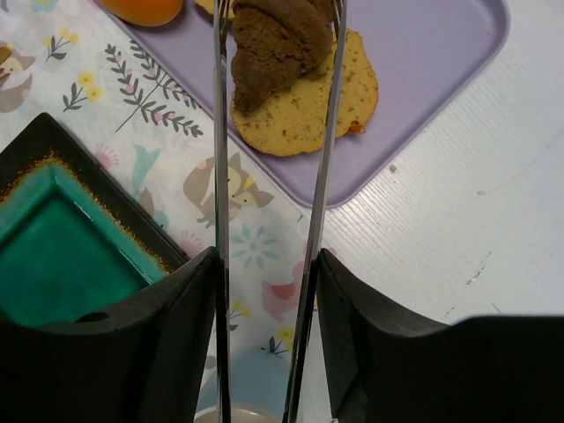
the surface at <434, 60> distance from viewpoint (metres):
0.27
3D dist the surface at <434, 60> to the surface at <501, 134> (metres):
0.08
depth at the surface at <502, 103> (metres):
0.27
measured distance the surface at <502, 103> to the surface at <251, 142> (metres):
0.20
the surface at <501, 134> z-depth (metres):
0.28
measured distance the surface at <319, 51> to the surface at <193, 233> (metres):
0.17
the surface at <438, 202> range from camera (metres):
0.28
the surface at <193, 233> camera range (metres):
0.29
